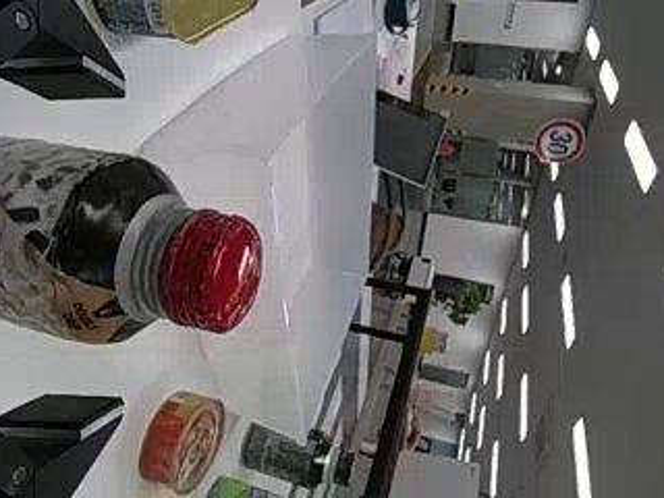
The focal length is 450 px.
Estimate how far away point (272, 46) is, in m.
0.417
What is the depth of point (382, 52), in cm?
127.0
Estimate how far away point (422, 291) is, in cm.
181.1
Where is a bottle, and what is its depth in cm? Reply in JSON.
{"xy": [94, 258], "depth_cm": 12.9}
